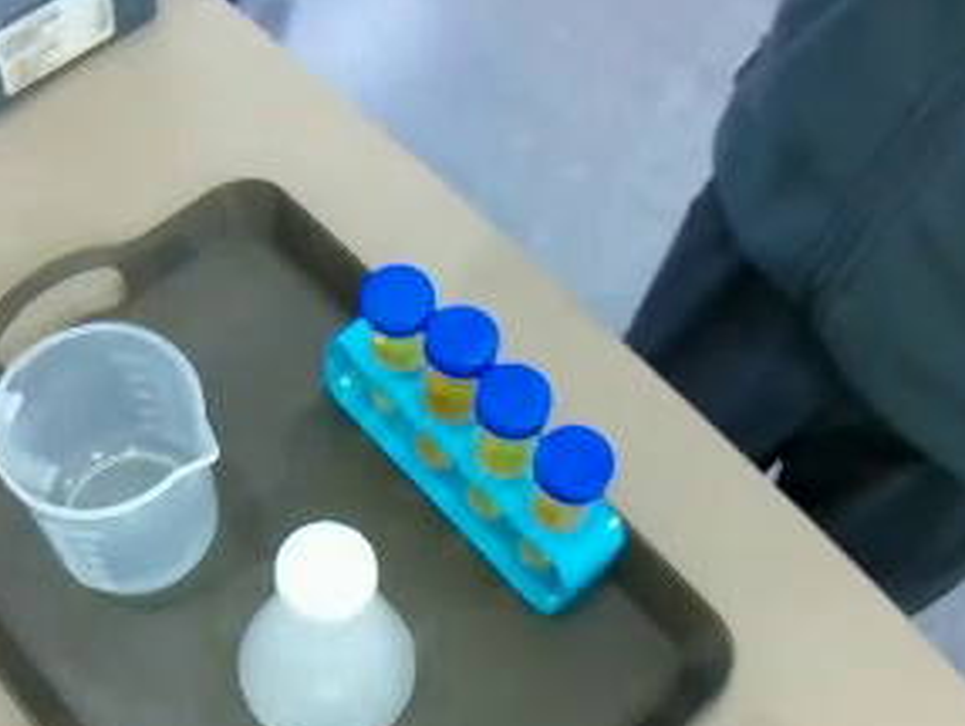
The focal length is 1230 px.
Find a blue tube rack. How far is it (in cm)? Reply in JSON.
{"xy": [551, 565], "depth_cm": 56.1}
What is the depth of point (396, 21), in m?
1.967
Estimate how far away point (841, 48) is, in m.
0.564
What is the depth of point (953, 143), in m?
0.531
